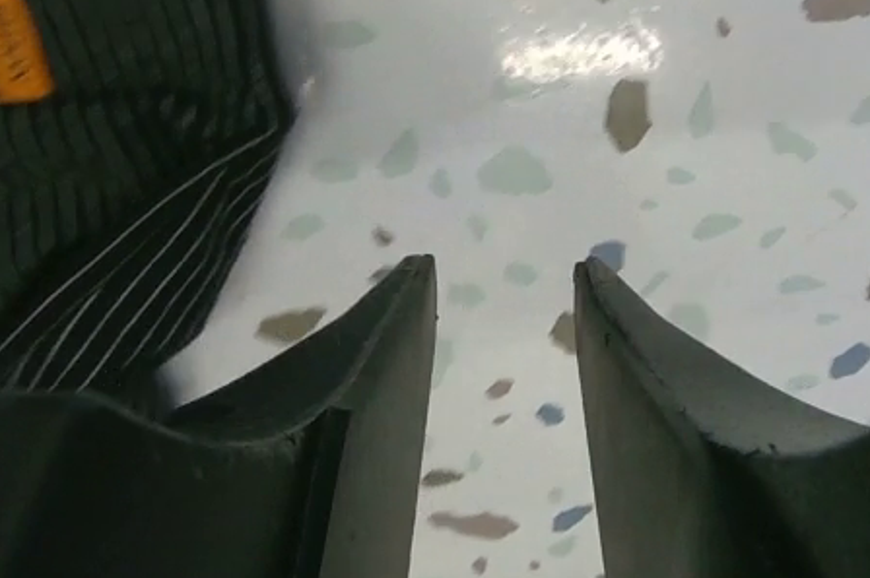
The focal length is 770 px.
Please report the left/right offset of the small orange tag at pixel (2, 32) from the gripper. Use centimetres. -> left 10.2
remaining fingertip advance to the small orange tag at pixel (2, 32)? Use centimetres. Leave out the unit. -> 4.1
